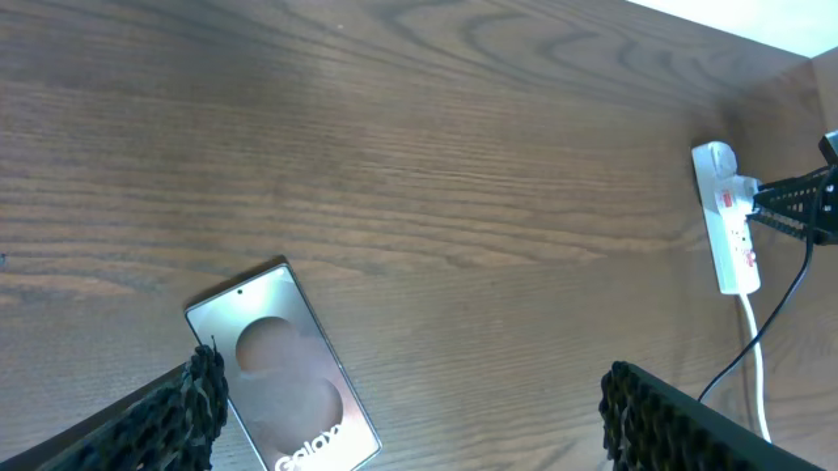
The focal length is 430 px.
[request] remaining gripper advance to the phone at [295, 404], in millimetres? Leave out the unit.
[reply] 151
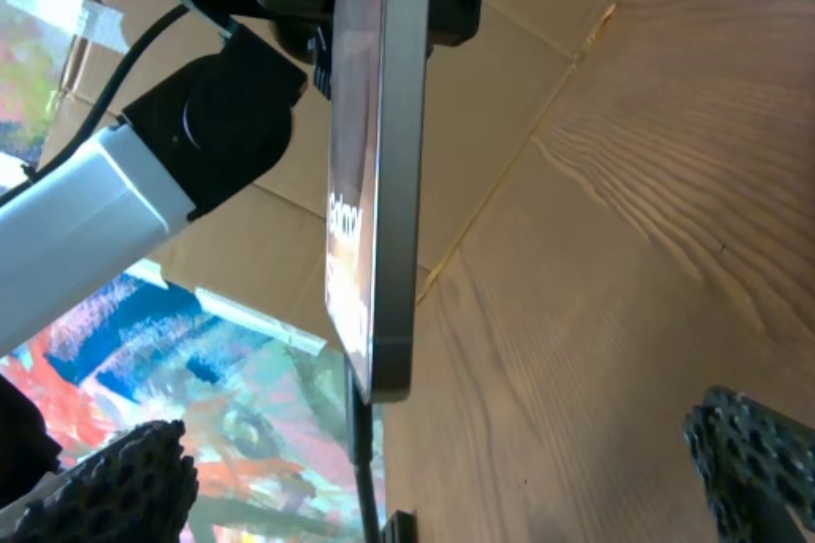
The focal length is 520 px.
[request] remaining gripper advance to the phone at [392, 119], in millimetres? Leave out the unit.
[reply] 17
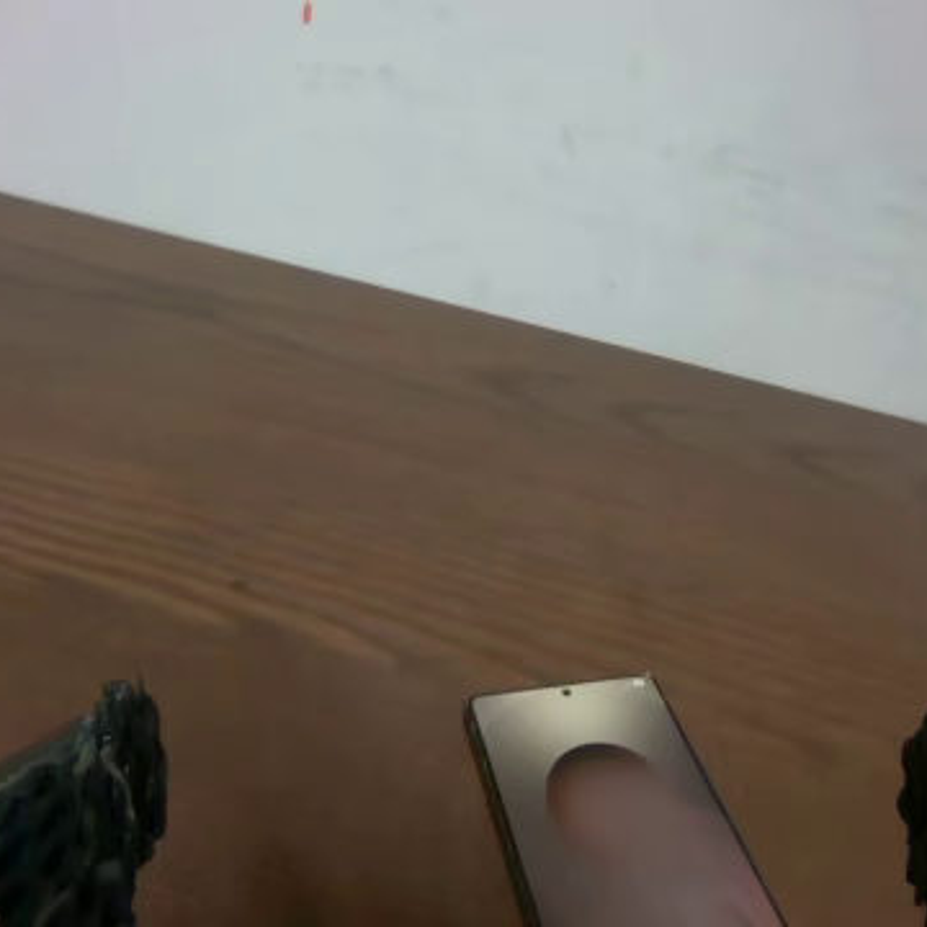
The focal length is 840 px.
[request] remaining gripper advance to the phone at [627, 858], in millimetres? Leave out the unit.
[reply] 111
